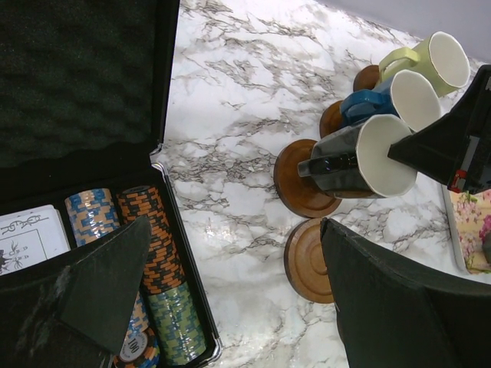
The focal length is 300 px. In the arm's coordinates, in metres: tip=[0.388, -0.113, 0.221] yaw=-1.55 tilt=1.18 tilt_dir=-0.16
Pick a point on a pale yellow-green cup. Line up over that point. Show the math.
Pale yellow-green cup: at (439, 57)
Going straight down, the gripper lands at: (174, 247)
Offset right in the picture: about 0.321 m
Offset up in the picture: about 0.254 m
Picture right, in the arm's axes = (cos(yaw), sin(yaw)) = (cos(-1.55), sin(-1.55)) = (0.021, -1.000)
Picture up, in the arm's axes = (-sin(yaw), cos(yaw)) = (1.000, 0.021)
Move = offset right * picture right + offset up * picture up = 0.321 * (0.021, -1.000) + 0.254 * (1.000, 0.021) = (0.261, -0.316) m
Target = tip + move = (0.388, -0.113) + (0.261, -0.316) = (0.649, -0.429) m
Distance to move = sqrt(0.261^2 + (-0.316)^2) = 0.410 m
Already lined up (within 0.02 m)? 0.410 >= 0.02, so no
